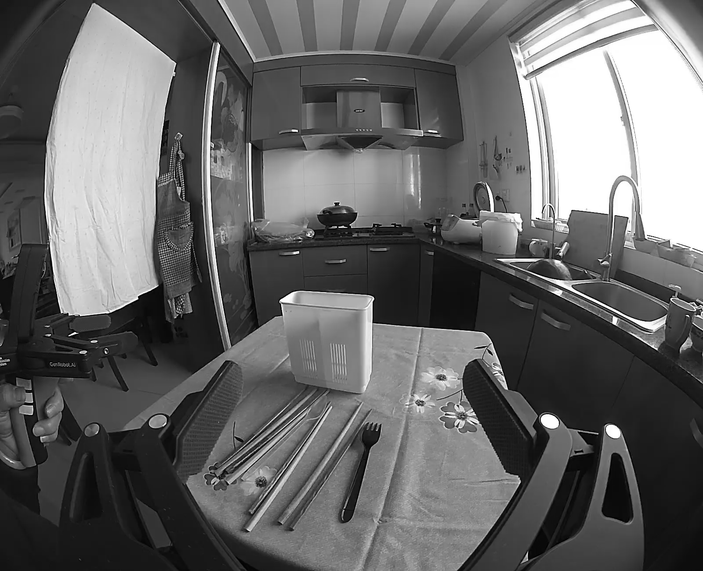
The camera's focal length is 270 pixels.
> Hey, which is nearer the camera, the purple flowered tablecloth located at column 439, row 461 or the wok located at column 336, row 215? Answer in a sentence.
That's the purple flowered tablecloth.
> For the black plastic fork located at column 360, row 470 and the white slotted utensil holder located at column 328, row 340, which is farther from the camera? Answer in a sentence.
My answer is the white slotted utensil holder.
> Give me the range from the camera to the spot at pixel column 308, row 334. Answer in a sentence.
It's 42.3 cm away.
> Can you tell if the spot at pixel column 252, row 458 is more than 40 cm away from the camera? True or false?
False.
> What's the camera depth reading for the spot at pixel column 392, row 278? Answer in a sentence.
That's 201.6 cm.
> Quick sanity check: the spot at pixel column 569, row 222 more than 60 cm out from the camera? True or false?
True.
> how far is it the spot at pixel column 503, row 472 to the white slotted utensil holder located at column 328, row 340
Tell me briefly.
About 32.2 cm apart.
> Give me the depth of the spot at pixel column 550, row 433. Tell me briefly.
Somewhere near 5.7 cm.
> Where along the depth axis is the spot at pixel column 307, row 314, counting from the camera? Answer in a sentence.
It's 41.0 cm away.
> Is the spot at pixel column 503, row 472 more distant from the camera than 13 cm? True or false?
True.
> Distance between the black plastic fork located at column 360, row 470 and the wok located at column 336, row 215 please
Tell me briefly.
189.8 cm
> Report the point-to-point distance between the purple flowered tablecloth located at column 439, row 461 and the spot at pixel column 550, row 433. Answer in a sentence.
It's about 29.1 cm.
